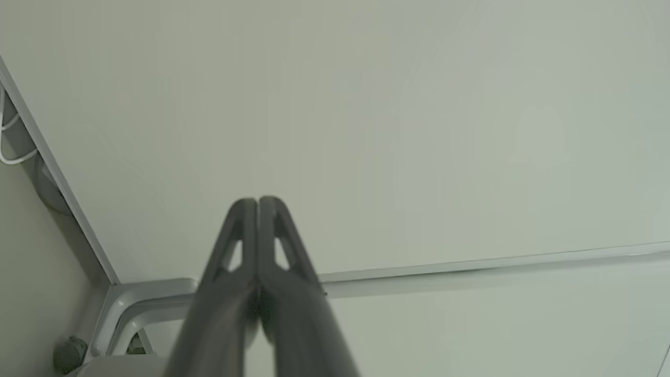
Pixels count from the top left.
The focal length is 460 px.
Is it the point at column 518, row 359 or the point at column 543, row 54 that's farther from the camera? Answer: the point at column 518, row 359
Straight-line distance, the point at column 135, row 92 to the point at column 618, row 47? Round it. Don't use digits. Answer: seventy-one centimetres
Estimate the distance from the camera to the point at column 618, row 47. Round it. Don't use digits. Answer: sixty-eight centimetres
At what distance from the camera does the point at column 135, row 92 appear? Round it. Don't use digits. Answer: sixty-six centimetres
